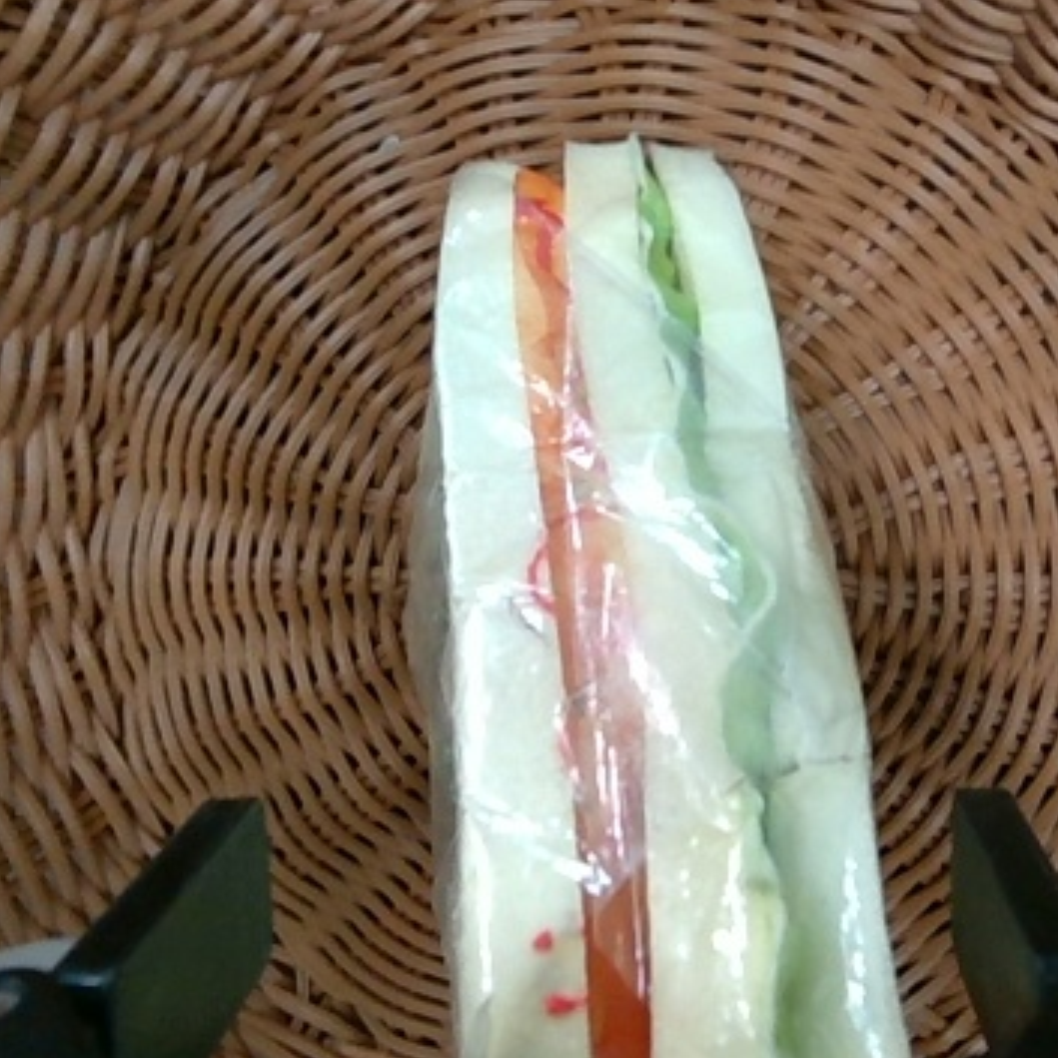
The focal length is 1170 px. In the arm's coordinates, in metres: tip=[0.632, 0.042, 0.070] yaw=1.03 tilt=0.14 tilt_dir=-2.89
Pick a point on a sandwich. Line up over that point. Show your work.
Sandwich: at (624, 672)
Spot straight below the gripper: (603, 757)
Offset right in the picture ≈ 0.008 m
Offset up in the picture ≈ 0.021 m
Picture right, in the arm's axes = (cos(yaw), sin(yaw)) = (cos(1.03), sin(1.03)) = (0.515, 0.857)
Picture up, in the arm's axes = (-sin(yaw), cos(yaw)) = (-0.857, 0.515)
Move = offset right × picture right + offset up × picture up = 0.008 × (0.515, 0.857) + 0.021 × (-0.857, 0.515) = (-0.014, 0.018) m
Target = tip + move = (0.632, 0.042) + (-0.014, 0.018) = (0.618, 0.060) m
Distance to move = √((-0.014)² + 0.018²) = 0.023 m
Lined up before moving (within 0.02 m)? 0.023 ≥ 0.02, so no
